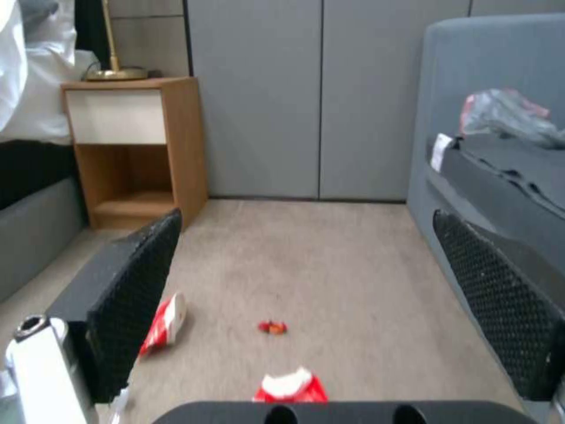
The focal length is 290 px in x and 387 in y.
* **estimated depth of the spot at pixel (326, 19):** 117.2 cm.
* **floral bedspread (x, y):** No floral bedspread in this image.
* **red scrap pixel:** (272, 326)
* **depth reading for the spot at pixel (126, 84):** 99.4 cm.
